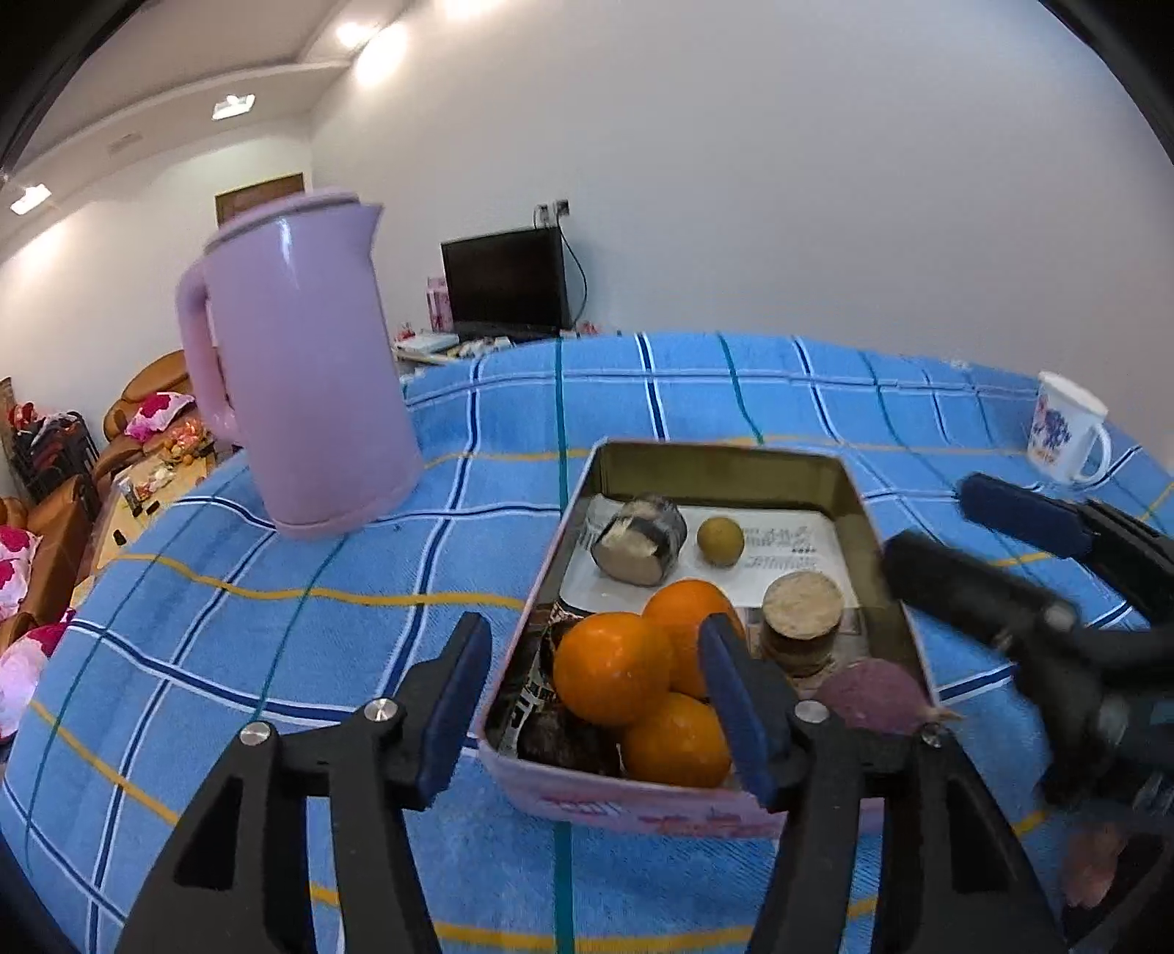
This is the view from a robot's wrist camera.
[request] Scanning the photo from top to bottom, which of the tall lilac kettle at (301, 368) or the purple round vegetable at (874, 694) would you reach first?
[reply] the tall lilac kettle
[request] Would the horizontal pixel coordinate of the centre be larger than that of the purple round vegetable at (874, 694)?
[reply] no
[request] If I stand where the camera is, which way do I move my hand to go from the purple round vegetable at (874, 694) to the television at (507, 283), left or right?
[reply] left
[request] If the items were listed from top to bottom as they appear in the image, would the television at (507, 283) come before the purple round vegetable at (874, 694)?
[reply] yes
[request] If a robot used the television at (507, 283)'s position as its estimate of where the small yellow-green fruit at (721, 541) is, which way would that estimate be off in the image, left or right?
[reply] left
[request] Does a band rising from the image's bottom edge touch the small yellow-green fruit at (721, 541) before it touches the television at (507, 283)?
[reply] yes
